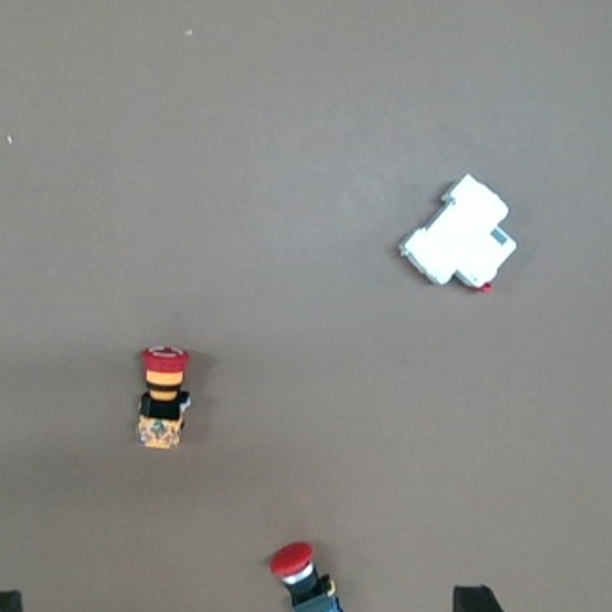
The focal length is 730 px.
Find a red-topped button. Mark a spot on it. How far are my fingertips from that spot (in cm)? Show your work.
Where the fingertips would meet: pixel (238, 601), depth ≈ 16.4 cm
Red-topped button: pixel (292, 558), depth ≈ 59.6 cm
Ahead = object depth - fingertip depth = 59.6 - 16.4 = 43.2 cm
Right of the fingertips ≈ 1.6 cm
Down from the fingertips ≈ 12.2 cm
Straight-line distance = sqrt(ahead^2 + right^2 + down^2) = sqrt(43.2^2 + 1.6^2 + 12.2^2) = 44.9 cm
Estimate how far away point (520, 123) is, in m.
0.583
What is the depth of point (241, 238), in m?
0.593
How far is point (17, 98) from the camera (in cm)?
58.0
